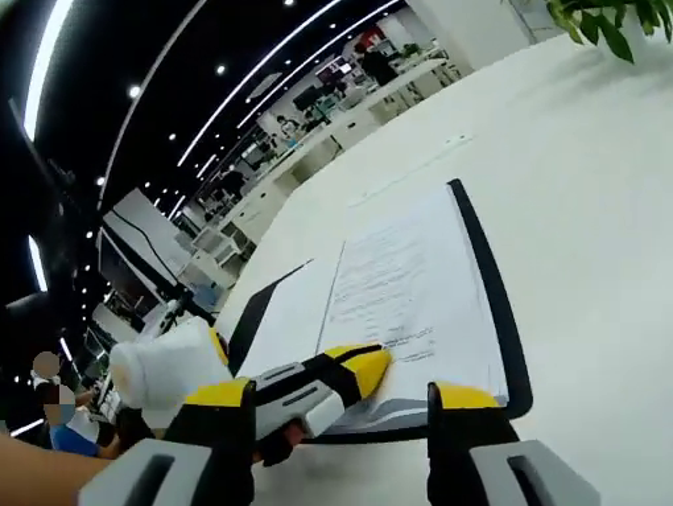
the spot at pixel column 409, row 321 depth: 229 mm
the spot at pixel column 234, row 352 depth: 465 mm
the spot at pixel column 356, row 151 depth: 950 mm
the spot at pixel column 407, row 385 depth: 183 mm
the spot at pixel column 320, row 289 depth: 387 mm
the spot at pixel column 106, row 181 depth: 2925 mm
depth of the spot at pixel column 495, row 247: 229 mm
